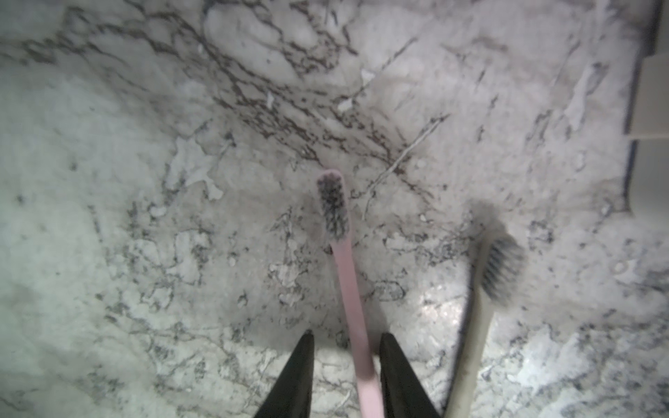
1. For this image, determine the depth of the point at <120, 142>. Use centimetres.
7.8 centimetres
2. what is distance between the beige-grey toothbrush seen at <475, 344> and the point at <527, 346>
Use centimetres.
2.2 centimetres
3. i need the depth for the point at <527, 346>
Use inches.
3.6 inches
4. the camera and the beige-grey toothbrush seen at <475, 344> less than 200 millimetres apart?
Yes
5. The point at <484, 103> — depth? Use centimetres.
7.1 centimetres
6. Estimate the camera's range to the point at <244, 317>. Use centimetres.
9.2 centimetres
